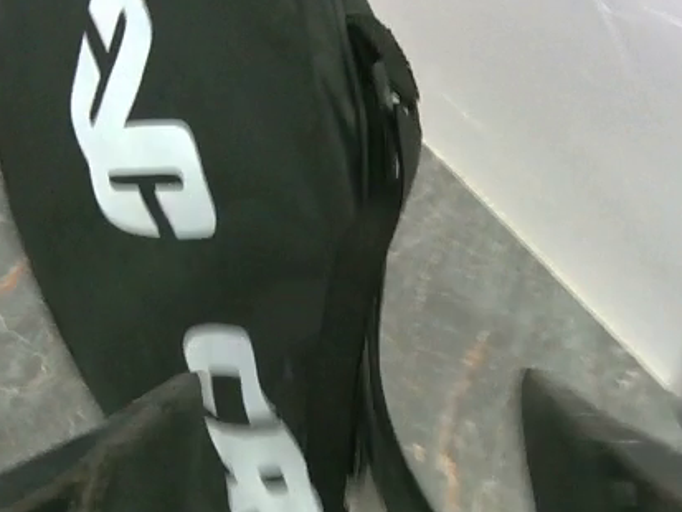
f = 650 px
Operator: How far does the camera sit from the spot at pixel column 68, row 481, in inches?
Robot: 3.5
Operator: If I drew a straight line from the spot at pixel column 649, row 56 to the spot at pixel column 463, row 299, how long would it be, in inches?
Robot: 7.5
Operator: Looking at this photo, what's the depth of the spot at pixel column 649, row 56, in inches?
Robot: 15.8
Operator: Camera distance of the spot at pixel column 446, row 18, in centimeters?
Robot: 48.3
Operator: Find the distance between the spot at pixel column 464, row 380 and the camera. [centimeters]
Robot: 40.2
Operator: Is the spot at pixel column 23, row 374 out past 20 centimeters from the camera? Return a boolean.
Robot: True
